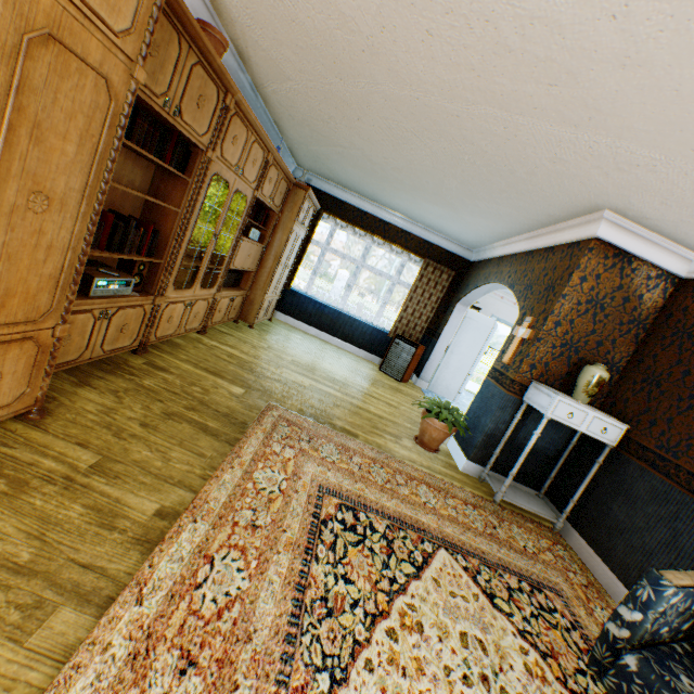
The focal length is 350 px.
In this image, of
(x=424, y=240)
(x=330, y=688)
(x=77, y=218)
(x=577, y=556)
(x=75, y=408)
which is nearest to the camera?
(x=330, y=688)

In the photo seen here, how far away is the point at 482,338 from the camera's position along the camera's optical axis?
771 cm

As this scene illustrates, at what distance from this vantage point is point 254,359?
4742 mm

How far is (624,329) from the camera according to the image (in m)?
3.85

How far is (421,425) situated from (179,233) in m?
3.45

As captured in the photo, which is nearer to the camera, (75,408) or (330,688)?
(330,688)

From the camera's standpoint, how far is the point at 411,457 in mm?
3963

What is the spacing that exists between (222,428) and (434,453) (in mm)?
2696

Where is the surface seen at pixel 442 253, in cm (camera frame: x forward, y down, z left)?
(769, -208, -213)

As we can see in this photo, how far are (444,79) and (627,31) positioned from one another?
1.25 metres

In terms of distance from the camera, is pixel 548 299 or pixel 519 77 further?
pixel 548 299

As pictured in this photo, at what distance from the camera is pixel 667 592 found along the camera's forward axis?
60.1 inches

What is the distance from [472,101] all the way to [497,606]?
368 cm

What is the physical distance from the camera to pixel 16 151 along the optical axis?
1.37 metres

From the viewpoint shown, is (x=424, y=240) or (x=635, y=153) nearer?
(x=635, y=153)

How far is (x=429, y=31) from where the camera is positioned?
2.30m

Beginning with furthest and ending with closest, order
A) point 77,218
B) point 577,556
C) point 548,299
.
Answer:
point 548,299
point 577,556
point 77,218

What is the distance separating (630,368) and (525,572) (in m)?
2.55

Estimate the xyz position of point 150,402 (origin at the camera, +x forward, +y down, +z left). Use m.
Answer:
(2.73, 0.44, 1.55)

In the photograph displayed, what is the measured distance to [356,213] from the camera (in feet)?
25.0

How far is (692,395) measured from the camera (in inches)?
121

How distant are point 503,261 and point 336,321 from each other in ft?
12.2

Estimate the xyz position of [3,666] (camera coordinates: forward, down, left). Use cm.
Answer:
(108, 99, 107)
